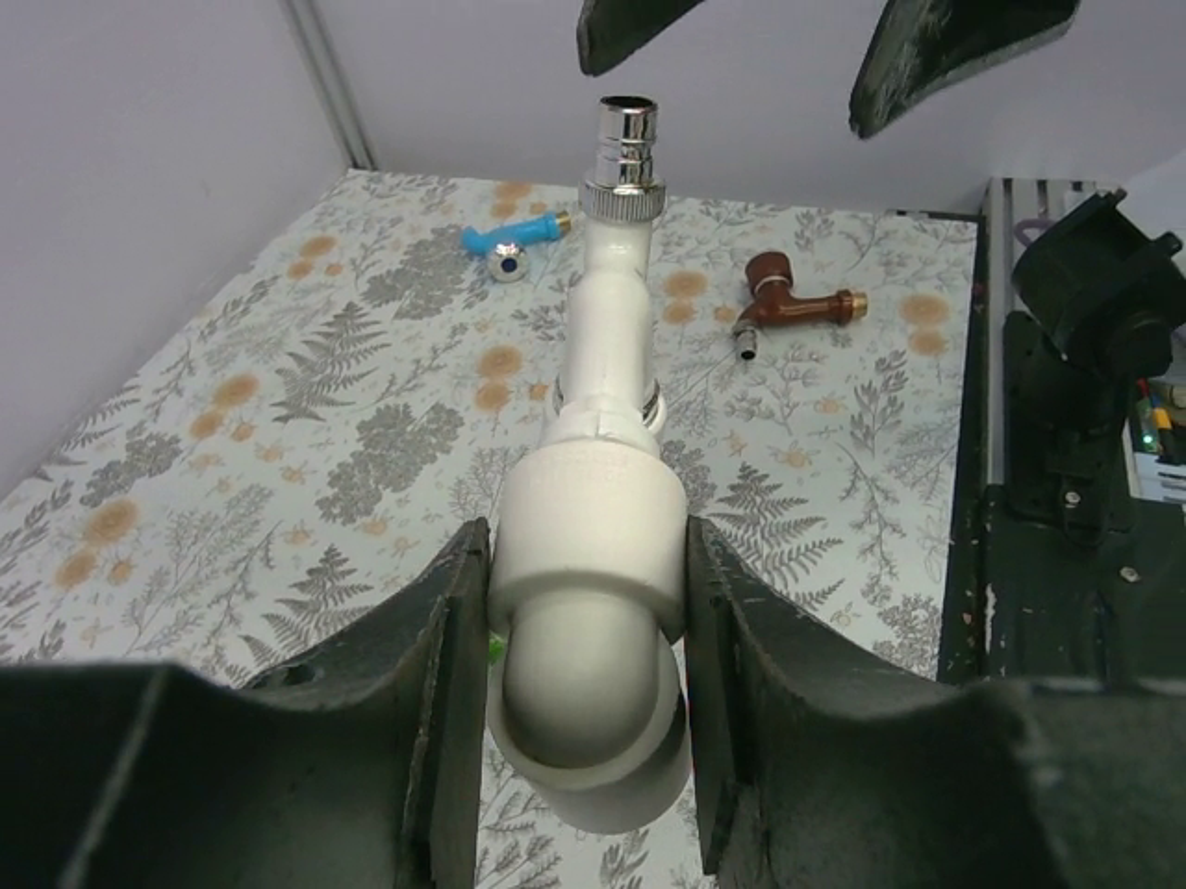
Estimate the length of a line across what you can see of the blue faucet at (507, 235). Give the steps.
True size ≈ 10.8 cm
Edges: (462, 244), (569, 224)
Apparent size = √((569 - 462)² + (244 - 224)²) = 109 px
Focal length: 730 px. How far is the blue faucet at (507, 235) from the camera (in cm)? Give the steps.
Depth = focal length · true size / apparent size = 730 · 10.8 / 109 = 72.3 cm
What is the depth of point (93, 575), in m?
0.524
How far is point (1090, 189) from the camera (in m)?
0.668
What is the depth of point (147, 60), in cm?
64.1
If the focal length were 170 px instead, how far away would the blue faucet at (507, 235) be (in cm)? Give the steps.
Depth = focal length · true size / apparent size = 170 · 10.8 / 109 = 16.8 cm
